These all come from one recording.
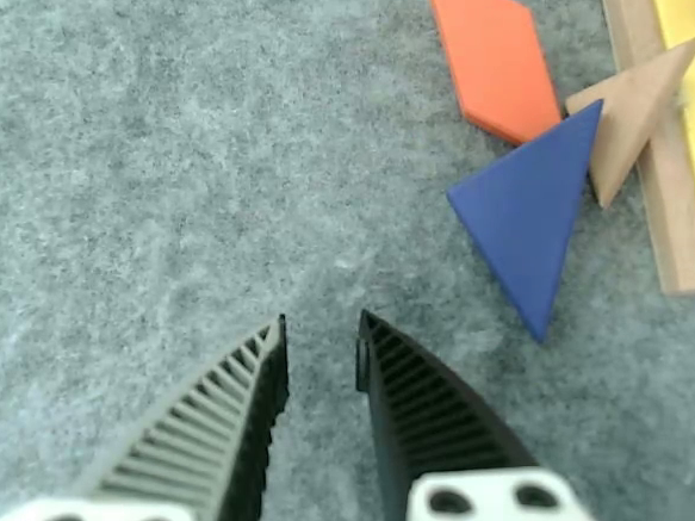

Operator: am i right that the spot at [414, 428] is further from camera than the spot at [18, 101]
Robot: nope
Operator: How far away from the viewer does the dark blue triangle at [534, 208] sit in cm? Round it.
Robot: 14
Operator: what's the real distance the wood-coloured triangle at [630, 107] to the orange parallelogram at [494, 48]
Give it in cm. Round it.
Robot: 4
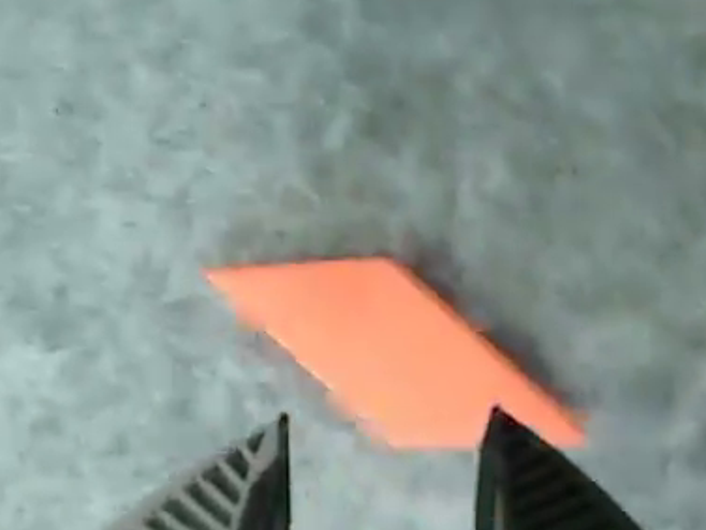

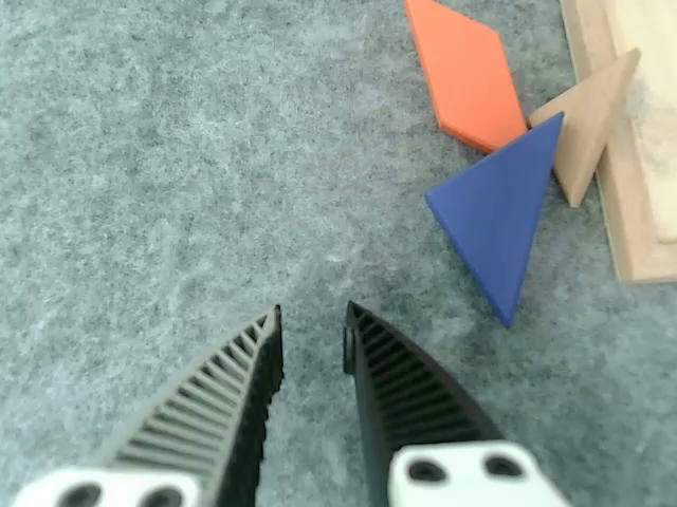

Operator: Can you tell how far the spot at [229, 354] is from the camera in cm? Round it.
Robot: 11
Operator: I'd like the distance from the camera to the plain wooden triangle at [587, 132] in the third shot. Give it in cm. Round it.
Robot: 15
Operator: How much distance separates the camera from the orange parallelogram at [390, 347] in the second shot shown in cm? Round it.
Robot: 16
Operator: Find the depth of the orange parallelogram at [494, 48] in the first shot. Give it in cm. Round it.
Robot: 16
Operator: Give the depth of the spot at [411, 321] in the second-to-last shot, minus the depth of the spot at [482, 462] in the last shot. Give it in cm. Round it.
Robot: 8
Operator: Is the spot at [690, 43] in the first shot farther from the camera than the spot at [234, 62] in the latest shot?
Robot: nope
